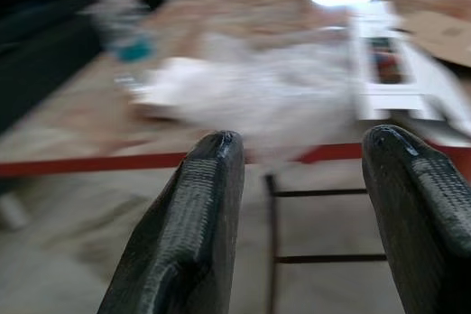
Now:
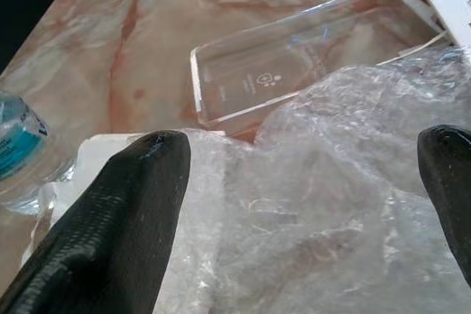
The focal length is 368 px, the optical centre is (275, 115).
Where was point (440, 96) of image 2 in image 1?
[334, 52]
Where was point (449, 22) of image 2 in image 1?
[356, 35]
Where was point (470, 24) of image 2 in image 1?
[365, 38]
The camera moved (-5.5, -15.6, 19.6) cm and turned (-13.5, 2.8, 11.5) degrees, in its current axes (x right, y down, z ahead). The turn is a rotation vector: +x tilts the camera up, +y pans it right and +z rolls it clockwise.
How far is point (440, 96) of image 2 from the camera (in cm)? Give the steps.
Same point in image 1: (334, 52)
Lens distortion: small
Without the rotation = (334, 52) rotated by (13.5, -2.8, -11.5) degrees = (296, -51)
Disparity in y = -51 - 96 = -147 px
Pixels from centre = -51 - 115 = -166 px
Depth = (focal length × move down - pixels from centre × move ahead) / disparity = (368 × (-15.6) - (-166) × 19.6) / (-147) = (-5740.8 - (-3253.6)) / (-147) = -2487.2 / (-147) = 16.9 cm
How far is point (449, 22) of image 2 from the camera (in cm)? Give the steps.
Same point in image 1: (356, 35)
Lens distortion: small
Without the rotation = (356, 35) rotated by (13.5, -2.8, -11.5) degrees = (316, -75)
Disparity in x = 316 - 449 = -133 px
Pixels from centre = 316 - 275 = 41 px
Depth = (focal length × move right - pixels from centre × move ahead) / disparity = (368 × (-5.5) - 41 × 19.6) / (-133) = (-2024 - 803.6) / (-133) = -2827.6 / (-133) = 21.3 cm
